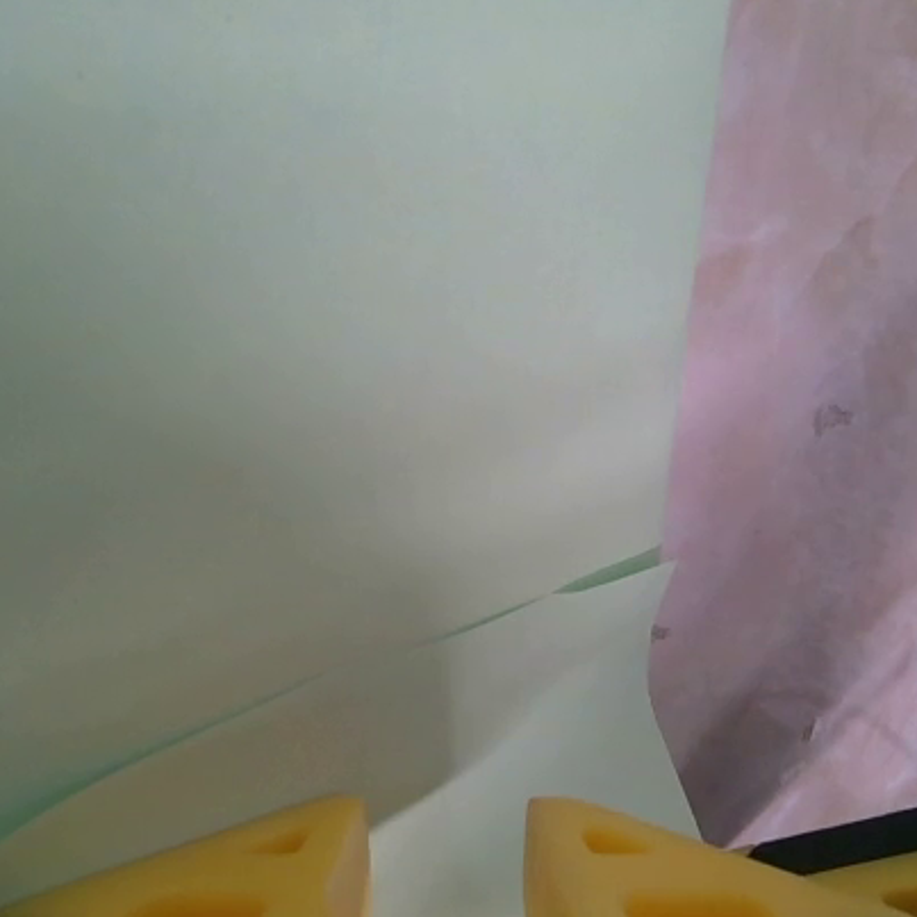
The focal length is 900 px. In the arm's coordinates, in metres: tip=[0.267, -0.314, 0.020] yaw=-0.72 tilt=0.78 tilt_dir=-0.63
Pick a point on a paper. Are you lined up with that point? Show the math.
Paper: at (205, 319)
Spot straight below the gripper: (405, 809)
Error right in the picture ~ -0.018 m
Error up in the picture ~ 0.056 m
Picture right, in the arm's axes = (cos(yaw), sin(yaw)) = (cos(-0.72), sin(-0.72)) = (0.752, -0.659)
Picture up, in the arm's axes = (-sin(yaw), cos(yaw)) = (0.659, 0.752)
Move = error right * picture right + error up * picture up = -0.018 * (0.752, -0.659) + 0.056 * (0.659, 0.752) = (0.023, 0.054) m
Goal = tip + move = (0.267, -0.314) + (0.023, 0.054) = (0.290, -0.260) m
Length of the move = sqrt(0.023**2 + 0.054**2) = 0.059 m
Lined up (within 0.02 m)? 0.059 >= 0.02, so no
